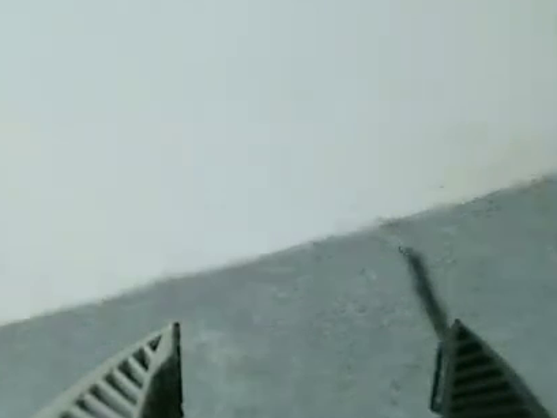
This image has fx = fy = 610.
Please tell me the depth of the spot at 467,124 as seen from the camera. Measure in inches.
The depth is 19.3 inches.
Can you tell how far the spot at 530,267 is from the camera? Measure in inches.
Its depth is about 16.2 inches.
From where this photo was taken, how far away is the spot at 271,207? Measure in inches.
19.7 inches from the camera.
